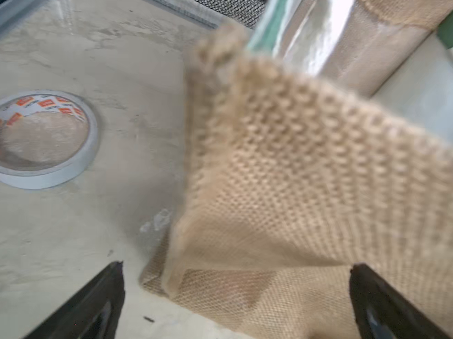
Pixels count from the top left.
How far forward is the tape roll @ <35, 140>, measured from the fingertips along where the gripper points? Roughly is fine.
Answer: 14 centimetres.
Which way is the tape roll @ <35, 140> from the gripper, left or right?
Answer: Left.
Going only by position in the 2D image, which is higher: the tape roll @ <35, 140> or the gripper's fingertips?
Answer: The tape roll @ <35, 140>.
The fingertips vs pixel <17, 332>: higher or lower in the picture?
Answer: Higher.
